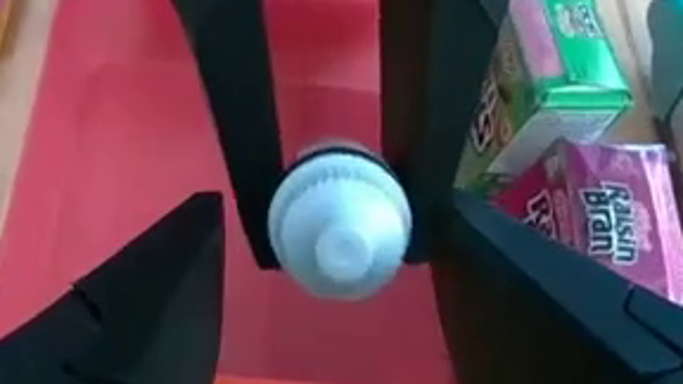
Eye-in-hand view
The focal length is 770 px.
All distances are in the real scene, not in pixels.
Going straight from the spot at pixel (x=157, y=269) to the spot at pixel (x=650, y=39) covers 443 mm.
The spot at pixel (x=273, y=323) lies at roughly 364 mm from the camera.
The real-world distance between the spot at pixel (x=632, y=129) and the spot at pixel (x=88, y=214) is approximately 308 mm.
